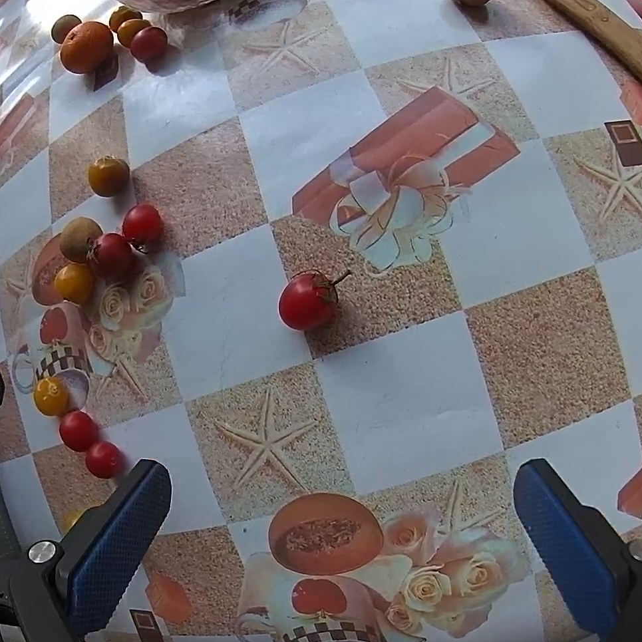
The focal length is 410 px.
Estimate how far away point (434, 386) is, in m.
0.16
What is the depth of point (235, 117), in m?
0.18
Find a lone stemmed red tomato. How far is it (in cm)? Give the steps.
Location: (308, 301)
Edge pixels: (298, 330), (320, 271)
Span in the image = √((320 − 298)² + (330 − 271)²) = 63 px
Physical span ≈ 2.4 cm
Distance = focal length × physical span ÷ span in the image = 410 × 2.4 ÷ 63 = 15.6 cm
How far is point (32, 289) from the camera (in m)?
0.20
